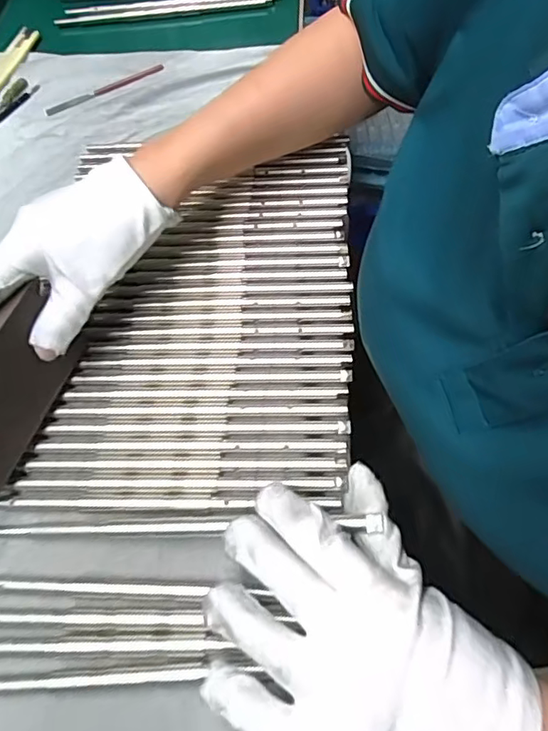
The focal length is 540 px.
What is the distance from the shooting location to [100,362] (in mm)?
366

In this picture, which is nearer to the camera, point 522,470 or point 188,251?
point 522,470

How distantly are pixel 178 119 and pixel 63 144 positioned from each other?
3.75 inches

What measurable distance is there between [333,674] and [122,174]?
0.882 feet

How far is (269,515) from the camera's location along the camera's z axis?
30.6cm

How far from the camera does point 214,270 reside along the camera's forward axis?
37.6 centimetres

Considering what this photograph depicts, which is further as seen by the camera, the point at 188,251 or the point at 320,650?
the point at 188,251

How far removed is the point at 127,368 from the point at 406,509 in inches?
8.12

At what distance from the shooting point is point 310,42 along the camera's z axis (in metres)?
0.322

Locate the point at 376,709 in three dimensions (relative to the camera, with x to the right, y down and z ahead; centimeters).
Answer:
(4.4, 13.2, 26.3)

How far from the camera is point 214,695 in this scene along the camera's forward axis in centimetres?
29.2

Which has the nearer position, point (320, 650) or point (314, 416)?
point (320, 650)

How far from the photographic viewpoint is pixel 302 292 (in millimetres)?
365

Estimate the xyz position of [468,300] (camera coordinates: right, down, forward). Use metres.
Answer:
(0.087, -0.031, 0.234)

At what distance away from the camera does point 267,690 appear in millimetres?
289

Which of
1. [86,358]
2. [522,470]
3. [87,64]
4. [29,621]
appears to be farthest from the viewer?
[87,64]

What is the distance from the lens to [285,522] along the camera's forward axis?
11.88 inches

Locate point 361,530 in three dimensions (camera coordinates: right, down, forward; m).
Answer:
(0.047, 0.078, 0.306)

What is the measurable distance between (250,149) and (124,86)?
0.614ft

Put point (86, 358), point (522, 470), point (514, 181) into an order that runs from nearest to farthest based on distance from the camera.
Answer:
1. point (514, 181)
2. point (522, 470)
3. point (86, 358)

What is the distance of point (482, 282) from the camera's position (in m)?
0.226

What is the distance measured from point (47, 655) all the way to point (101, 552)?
0.047 meters

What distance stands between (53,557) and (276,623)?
0.429 ft
